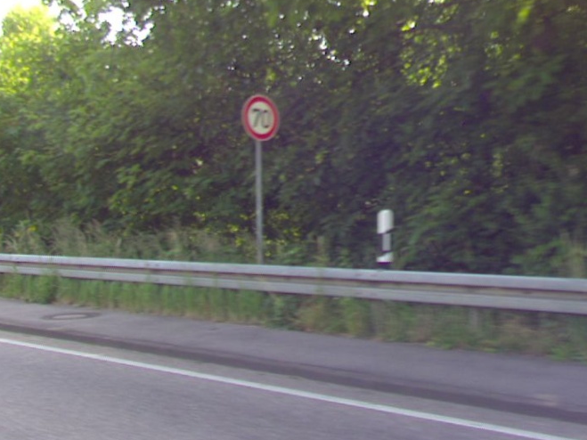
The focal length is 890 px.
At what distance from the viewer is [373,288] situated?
9.56 meters

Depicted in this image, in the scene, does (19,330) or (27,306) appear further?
(27,306)

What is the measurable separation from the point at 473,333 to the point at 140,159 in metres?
9.91

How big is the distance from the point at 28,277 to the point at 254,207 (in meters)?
3.90

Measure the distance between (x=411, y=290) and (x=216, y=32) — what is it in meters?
7.15

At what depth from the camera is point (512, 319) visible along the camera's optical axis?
28.5 feet

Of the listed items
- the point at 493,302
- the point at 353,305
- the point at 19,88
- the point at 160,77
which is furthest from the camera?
the point at 19,88

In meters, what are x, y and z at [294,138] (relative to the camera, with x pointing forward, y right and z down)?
(13.23, 0.04, -1.18)

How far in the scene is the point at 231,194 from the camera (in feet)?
45.9

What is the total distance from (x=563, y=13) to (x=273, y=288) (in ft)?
14.9

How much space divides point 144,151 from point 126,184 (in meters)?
0.76

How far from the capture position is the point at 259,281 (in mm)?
10829

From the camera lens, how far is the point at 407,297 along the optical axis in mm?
9193

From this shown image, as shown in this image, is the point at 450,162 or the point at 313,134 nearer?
the point at 450,162

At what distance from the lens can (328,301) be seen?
397 inches

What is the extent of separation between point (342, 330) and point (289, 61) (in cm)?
713

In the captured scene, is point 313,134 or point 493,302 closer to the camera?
point 493,302

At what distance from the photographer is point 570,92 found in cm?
934

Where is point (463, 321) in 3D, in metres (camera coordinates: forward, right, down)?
(8.62, 1.68, 0.96)

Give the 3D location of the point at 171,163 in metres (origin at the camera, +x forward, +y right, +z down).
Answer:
(14.81, -1.97, -0.91)

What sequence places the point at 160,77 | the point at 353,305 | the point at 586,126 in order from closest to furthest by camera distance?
the point at 586,126
the point at 353,305
the point at 160,77

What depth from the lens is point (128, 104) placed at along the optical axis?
50.0 feet

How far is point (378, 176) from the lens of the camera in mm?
12060
